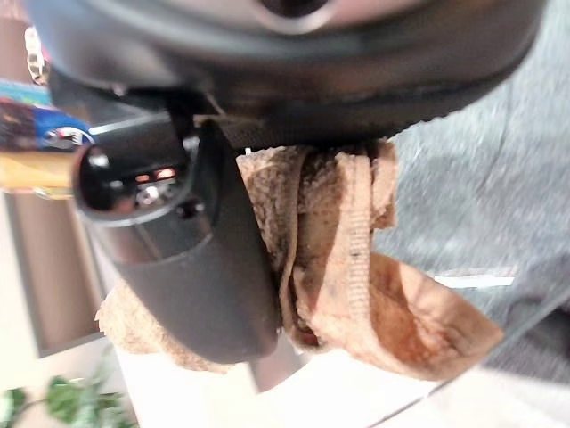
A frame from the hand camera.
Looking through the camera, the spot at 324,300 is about 0.08 meters away.
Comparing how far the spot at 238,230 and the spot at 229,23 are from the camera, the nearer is the spot at 229,23.
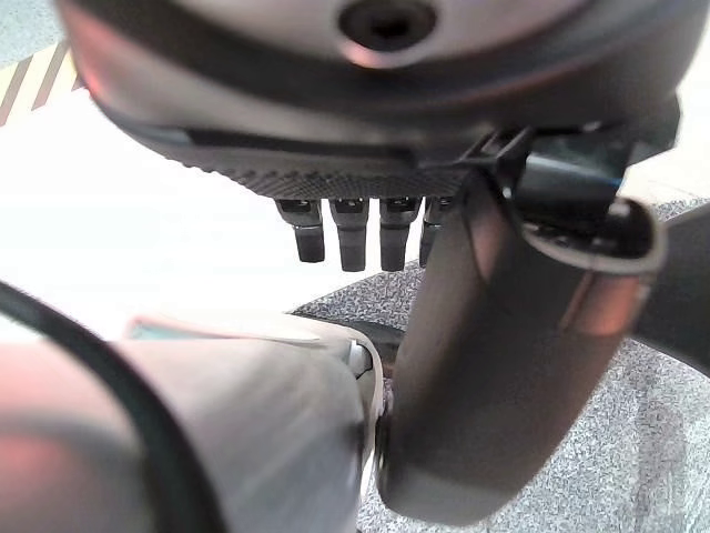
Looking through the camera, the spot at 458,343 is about 0.06 meters away.
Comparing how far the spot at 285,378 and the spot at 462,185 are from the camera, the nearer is the spot at 462,185.
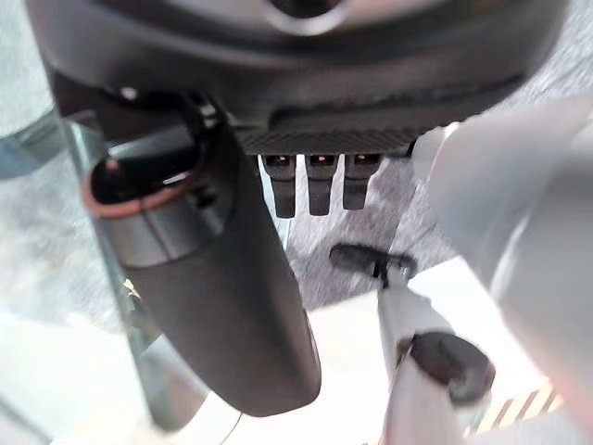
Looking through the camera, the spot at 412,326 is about 0.37 meters away.
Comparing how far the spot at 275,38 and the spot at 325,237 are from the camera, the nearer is the spot at 275,38.
